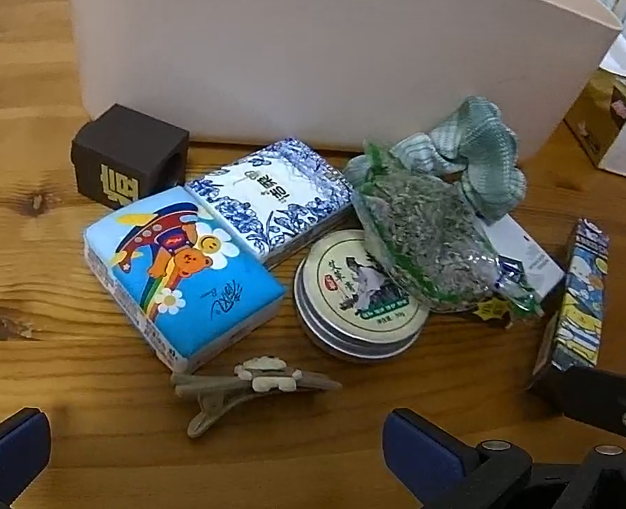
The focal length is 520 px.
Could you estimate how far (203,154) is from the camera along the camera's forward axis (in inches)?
9.85

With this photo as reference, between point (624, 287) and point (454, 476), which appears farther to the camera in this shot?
point (624, 287)

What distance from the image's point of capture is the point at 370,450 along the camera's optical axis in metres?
0.179

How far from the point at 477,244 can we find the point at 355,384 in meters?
0.073

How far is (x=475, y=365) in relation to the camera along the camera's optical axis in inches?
8.47

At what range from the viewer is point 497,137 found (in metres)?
0.224

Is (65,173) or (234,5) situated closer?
(234,5)

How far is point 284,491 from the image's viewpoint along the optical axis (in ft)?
0.529

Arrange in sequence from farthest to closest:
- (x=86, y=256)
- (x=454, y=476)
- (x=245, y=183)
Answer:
(x=245, y=183)
(x=86, y=256)
(x=454, y=476)

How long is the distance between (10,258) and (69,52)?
16.8cm

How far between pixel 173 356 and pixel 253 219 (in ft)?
0.209

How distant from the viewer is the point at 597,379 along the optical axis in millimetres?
179

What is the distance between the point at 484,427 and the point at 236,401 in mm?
104

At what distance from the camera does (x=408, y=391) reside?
0.199m

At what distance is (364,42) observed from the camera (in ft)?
0.679

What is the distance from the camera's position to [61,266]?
0.629 ft

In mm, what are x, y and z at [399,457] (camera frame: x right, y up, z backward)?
(24, -53, -130)

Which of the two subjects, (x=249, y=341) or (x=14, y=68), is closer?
(x=249, y=341)

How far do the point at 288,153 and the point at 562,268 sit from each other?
0.549 feet

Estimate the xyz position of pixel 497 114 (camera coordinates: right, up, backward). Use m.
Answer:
(0.088, 0.065, -0.228)

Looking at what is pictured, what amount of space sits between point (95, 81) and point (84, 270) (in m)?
0.088

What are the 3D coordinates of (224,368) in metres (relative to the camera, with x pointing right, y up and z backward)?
(-0.032, -0.041, -0.184)

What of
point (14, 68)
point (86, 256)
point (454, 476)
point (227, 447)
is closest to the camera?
point (454, 476)
